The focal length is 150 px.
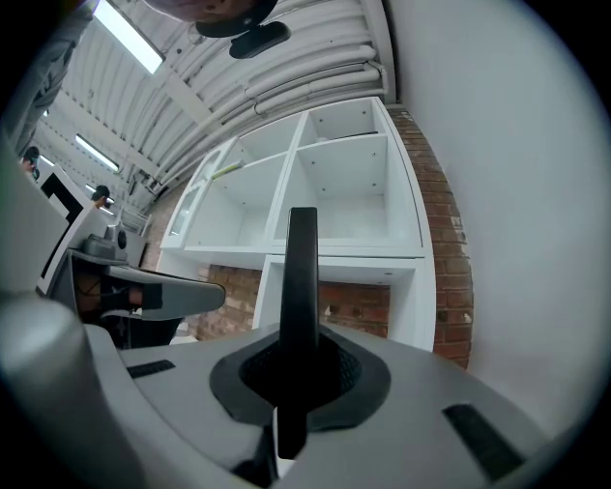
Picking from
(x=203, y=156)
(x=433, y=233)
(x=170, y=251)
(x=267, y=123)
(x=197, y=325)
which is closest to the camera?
(x=433, y=233)

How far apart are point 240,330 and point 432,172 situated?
1.103 m

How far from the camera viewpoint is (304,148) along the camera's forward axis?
35.3cm

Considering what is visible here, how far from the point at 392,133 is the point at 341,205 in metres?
0.269

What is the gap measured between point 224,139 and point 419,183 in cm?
178.3

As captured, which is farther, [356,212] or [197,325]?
[197,325]

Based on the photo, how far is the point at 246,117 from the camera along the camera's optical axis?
1.040 meters

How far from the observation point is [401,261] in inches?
6.62

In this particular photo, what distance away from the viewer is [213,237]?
21.14 inches

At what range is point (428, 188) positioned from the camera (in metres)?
0.471

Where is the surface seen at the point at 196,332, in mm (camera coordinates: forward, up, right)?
(672, -526, -648)

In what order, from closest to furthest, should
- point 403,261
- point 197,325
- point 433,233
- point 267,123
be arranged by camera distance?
point 403,261 < point 433,233 < point 197,325 < point 267,123

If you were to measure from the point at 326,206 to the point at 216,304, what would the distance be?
0.468 m

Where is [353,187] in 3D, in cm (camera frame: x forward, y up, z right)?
(46.0, 19.0, 16.0)

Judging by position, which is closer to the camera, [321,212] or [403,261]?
[403,261]

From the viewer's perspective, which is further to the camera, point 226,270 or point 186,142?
point 186,142

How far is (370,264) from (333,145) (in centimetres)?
32.6

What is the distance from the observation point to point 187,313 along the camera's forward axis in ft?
0.300

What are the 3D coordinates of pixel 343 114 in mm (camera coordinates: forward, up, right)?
(479, 541, 158)

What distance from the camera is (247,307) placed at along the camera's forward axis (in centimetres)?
59.1

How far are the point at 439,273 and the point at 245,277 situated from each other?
2.543 ft

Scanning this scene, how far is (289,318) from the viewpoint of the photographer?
0.072 metres

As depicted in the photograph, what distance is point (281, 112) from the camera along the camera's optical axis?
39.82 inches
